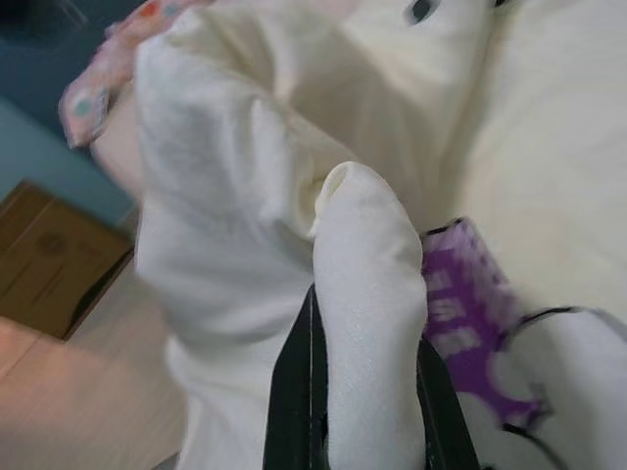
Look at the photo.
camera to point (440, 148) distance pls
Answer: 229 mm
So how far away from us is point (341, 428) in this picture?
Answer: 61 mm
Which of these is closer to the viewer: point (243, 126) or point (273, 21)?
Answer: point (243, 126)
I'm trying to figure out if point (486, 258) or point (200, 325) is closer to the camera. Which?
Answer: point (200, 325)
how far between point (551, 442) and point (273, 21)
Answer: 179 mm
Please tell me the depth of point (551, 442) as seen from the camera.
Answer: 137 mm
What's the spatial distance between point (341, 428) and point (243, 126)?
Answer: 78 mm
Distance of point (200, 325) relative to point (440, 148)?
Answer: 162 mm
